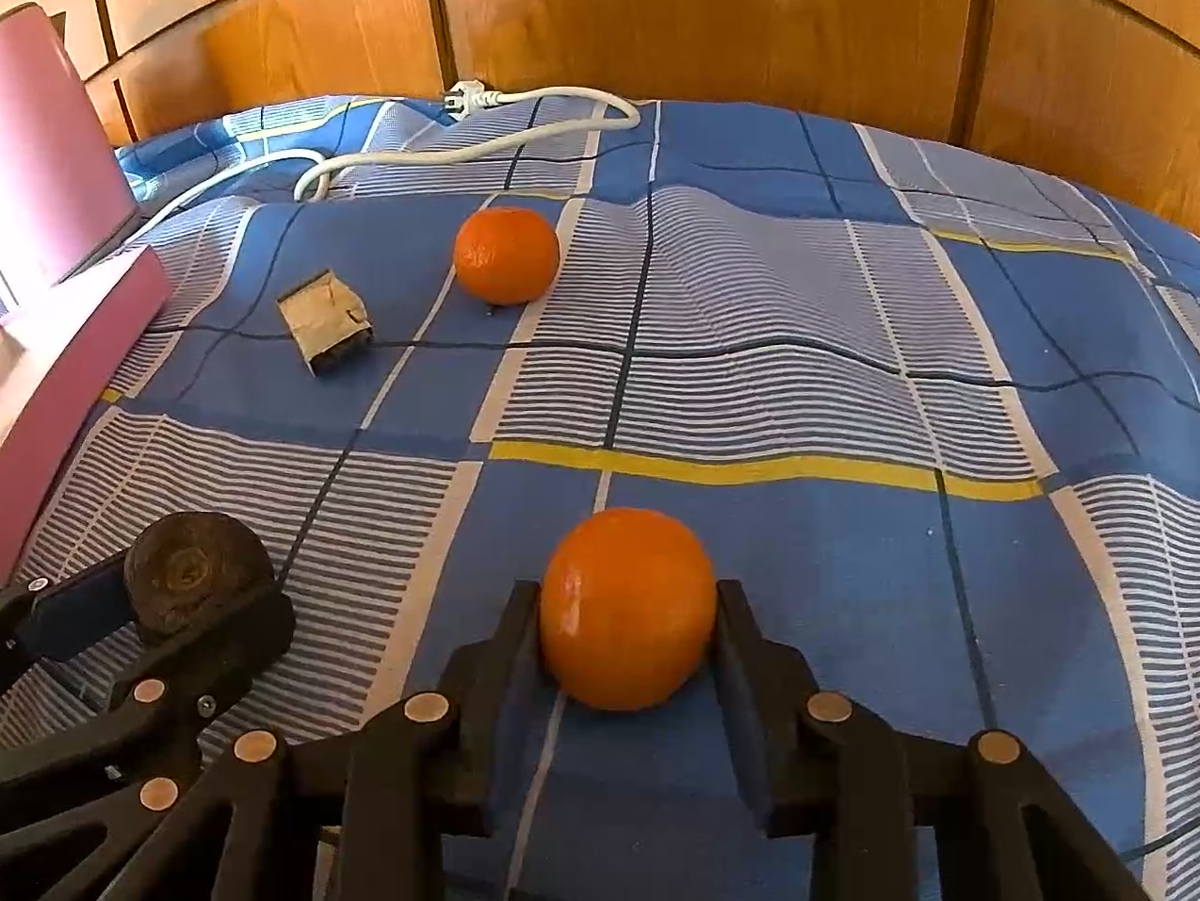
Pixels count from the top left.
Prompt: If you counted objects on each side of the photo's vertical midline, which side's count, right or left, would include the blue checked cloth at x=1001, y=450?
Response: right

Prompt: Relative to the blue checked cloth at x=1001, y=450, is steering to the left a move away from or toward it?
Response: away from

